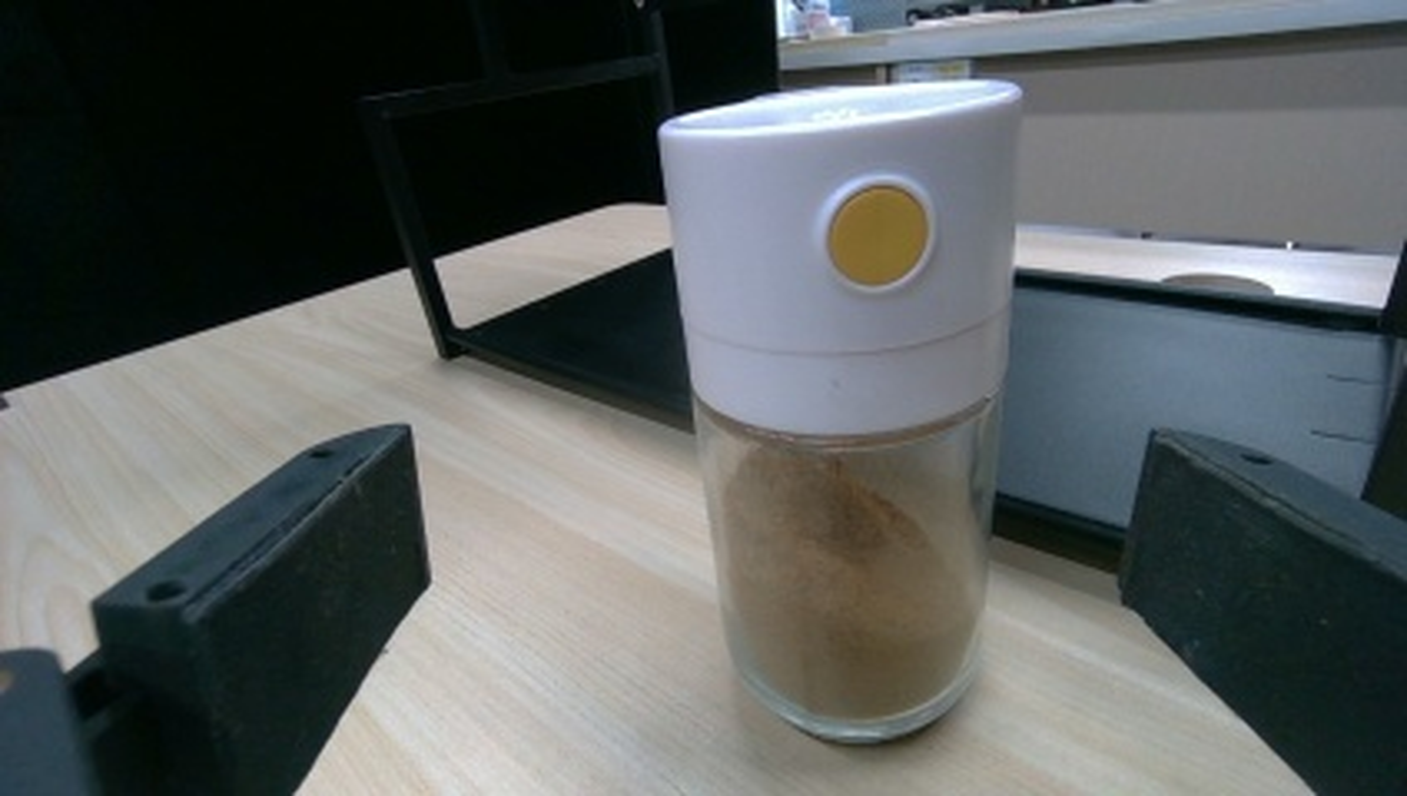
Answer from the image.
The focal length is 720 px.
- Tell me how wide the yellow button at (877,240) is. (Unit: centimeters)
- 1.5 cm, roughly.
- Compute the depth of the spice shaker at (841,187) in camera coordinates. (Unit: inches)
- 4.3 in, roughly.
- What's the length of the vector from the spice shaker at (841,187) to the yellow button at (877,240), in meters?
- Around 0.010 m, point to point.
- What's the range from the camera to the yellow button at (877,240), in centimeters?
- Estimated at 11.2 cm.
